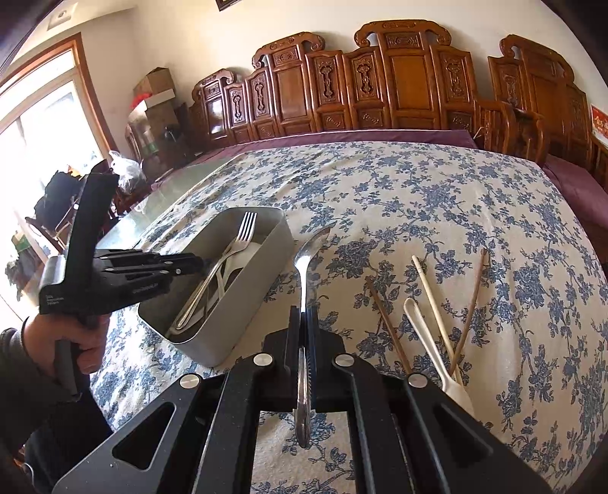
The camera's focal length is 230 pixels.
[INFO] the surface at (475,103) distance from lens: 70.2 cm
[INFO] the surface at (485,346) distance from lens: 15.4 cm
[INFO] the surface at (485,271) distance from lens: 20.9 cm
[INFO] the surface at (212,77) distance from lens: 132.3 cm
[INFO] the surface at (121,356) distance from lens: 24.1 cm
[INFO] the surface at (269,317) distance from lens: 24.6 cm
